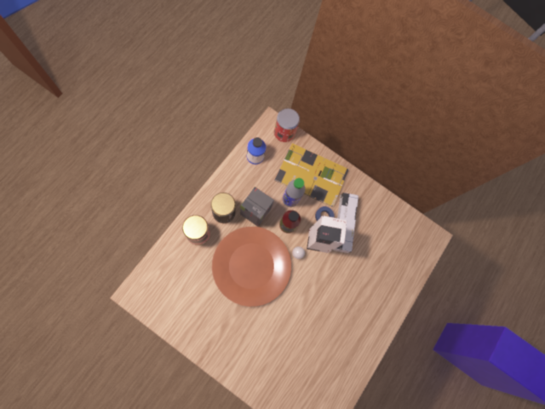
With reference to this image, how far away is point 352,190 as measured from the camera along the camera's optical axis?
1.31m

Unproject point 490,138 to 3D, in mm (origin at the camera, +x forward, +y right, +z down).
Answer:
(1198, 678, -205)

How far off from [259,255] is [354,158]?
81.7cm

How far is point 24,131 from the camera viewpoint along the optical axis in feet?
7.06

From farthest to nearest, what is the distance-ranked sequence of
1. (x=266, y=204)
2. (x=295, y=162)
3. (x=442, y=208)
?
(x=442, y=208) > (x=295, y=162) > (x=266, y=204)

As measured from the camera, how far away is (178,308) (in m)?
1.16

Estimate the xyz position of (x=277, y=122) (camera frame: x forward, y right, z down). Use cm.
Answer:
(124.3, 1.5, -26.5)

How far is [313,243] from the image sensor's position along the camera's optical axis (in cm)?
113.2

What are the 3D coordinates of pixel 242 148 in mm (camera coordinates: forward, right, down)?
(1311, -103, -189)

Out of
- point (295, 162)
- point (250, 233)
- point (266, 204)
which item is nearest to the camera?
point (266, 204)

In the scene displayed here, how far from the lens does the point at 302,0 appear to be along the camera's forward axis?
8.438 feet

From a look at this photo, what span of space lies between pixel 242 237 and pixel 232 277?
128 mm

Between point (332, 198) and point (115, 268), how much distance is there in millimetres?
1299

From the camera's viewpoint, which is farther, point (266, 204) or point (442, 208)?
point (442, 208)

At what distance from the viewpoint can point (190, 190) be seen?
215.9 centimetres

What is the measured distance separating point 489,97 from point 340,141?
2.444 ft

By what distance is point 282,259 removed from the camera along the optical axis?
3.987 ft

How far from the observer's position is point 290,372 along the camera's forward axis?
1.14 meters

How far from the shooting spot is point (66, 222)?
6.714ft

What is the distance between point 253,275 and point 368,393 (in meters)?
1.21

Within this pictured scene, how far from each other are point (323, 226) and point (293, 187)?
0.495 feet

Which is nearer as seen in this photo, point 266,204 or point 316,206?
point 266,204
